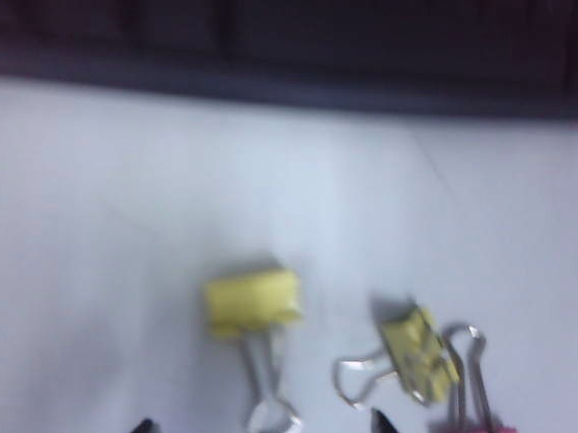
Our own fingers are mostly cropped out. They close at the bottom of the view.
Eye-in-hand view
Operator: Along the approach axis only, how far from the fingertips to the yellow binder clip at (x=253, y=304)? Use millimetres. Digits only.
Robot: 36
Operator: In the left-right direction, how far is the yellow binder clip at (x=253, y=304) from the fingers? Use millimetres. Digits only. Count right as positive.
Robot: -6
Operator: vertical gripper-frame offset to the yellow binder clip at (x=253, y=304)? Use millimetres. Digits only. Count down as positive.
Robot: -5
